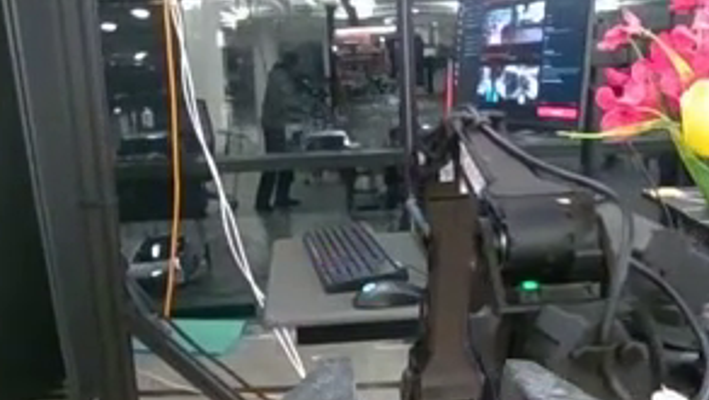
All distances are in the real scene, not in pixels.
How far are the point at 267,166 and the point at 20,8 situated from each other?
128.5cm

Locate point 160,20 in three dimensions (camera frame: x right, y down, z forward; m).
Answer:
(-0.842, -0.775, 3.481)

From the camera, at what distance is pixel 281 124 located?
11.814 ft

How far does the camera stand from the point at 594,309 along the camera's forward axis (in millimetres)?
438

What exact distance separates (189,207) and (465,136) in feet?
10.061

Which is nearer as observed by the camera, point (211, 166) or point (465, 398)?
point (465, 398)

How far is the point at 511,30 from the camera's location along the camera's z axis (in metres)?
1.545

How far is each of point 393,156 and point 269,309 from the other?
2307mm

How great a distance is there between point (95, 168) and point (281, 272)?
0.797m

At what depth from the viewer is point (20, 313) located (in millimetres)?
2872

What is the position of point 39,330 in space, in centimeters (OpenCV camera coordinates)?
(-119.4, 49.8, 295.6)

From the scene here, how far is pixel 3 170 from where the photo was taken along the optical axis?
9.050 ft

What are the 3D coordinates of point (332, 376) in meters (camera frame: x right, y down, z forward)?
(-0.003, 0.022, 0.096)

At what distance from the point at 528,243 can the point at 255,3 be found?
3.255 metres

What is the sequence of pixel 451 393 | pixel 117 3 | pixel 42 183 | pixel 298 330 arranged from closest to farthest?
pixel 451 393 → pixel 298 330 → pixel 42 183 → pixel 117 3

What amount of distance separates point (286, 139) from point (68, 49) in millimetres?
2828

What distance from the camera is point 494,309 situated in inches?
18.50

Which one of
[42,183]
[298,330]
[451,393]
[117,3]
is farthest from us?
[117,3]

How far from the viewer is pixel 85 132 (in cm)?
79.5

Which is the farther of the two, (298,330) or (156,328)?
(298,330)

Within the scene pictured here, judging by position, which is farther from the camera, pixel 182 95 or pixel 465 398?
pixel 182 95

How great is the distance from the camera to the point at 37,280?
115.32 inches

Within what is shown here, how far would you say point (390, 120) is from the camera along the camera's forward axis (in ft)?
11.781
